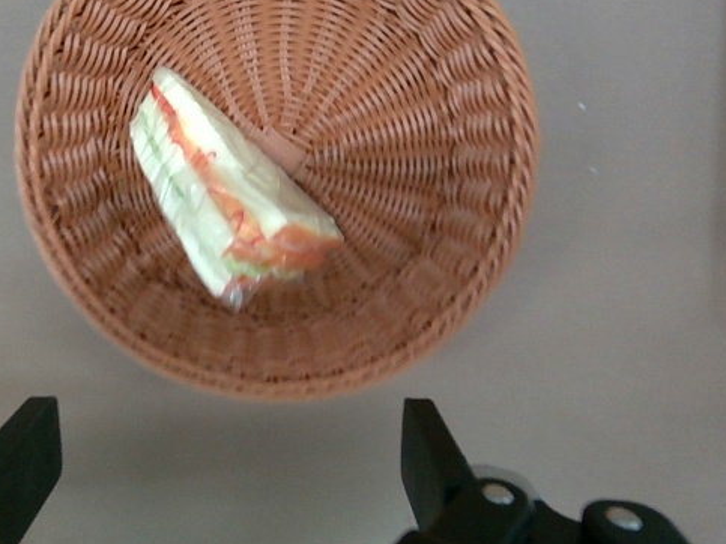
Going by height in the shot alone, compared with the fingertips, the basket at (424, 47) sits higher.
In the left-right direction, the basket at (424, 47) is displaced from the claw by 99 millimetres right.
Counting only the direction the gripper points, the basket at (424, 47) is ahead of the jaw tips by 200 millimetres.
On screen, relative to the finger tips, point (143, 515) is lower.
